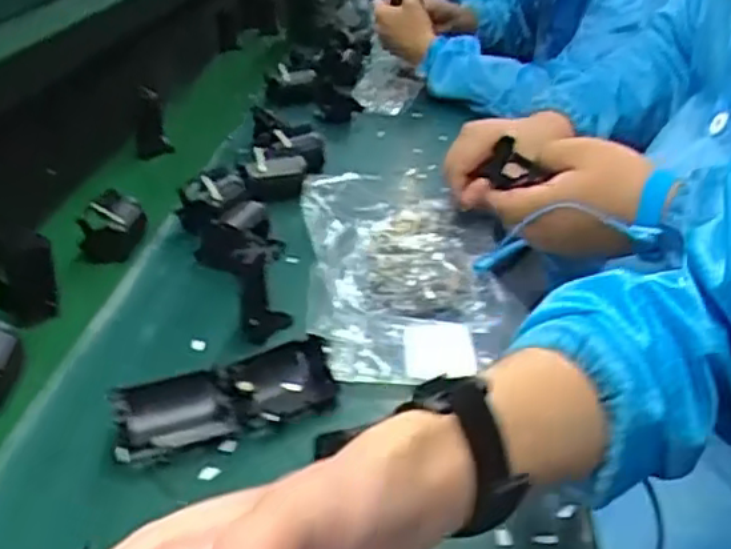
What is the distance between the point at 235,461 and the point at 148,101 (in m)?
0.65

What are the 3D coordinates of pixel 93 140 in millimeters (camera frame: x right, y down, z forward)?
(-369, -182, 1137)

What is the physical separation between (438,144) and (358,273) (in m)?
0.36

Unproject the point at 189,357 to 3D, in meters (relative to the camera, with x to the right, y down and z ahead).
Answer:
(-0.130, 0.062, 0.615)

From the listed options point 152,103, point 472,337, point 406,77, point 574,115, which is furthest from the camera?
point 406,77

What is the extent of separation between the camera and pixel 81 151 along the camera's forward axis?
3.817 ft

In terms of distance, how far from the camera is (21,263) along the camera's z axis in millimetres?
678

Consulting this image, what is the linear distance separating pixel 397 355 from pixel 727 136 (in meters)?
0.36

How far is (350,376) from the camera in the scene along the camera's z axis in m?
0.58

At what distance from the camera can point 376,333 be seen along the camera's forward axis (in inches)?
24.31

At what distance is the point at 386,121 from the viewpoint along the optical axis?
3.590 ft

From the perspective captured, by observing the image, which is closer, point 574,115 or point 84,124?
point 574,115

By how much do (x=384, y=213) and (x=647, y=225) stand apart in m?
0.28

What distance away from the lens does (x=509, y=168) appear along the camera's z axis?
67.3cm

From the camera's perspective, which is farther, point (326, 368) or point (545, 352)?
point (326, 368)

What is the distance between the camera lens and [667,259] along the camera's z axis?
0.61 metres

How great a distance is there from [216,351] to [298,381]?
8.2 cm

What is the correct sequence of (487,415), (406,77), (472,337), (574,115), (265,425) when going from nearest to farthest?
(487,415) → (265,425) → (472,337) → (574,115) → (406,77)

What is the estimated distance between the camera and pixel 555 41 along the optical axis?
130.7cm

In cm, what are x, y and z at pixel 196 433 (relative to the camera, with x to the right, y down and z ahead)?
(-10.7, 10.0, 52.4)

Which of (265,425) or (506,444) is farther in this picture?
(265,425)

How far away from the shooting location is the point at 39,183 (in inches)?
48.95

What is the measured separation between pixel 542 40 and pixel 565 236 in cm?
79.8
